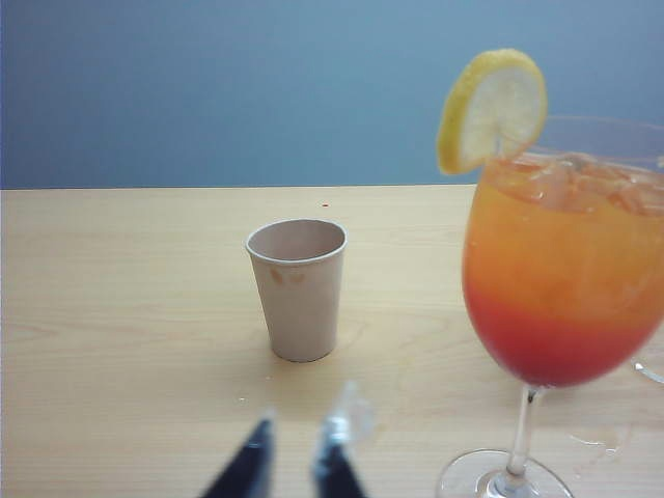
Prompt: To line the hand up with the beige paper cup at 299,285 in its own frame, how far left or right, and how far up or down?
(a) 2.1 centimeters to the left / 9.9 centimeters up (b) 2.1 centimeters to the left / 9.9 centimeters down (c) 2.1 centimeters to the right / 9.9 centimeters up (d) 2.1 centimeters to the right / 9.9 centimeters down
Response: b

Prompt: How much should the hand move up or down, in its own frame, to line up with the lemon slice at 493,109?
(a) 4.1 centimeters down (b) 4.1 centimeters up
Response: b

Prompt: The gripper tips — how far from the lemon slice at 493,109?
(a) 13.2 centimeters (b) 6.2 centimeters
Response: a

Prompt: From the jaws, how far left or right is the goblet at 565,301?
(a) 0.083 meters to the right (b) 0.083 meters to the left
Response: a

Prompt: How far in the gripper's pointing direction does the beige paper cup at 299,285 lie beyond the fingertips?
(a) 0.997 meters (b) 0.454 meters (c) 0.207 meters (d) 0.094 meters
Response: c

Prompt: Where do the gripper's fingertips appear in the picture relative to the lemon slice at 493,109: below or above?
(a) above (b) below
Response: b

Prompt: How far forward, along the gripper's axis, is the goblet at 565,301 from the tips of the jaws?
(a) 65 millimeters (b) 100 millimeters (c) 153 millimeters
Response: a

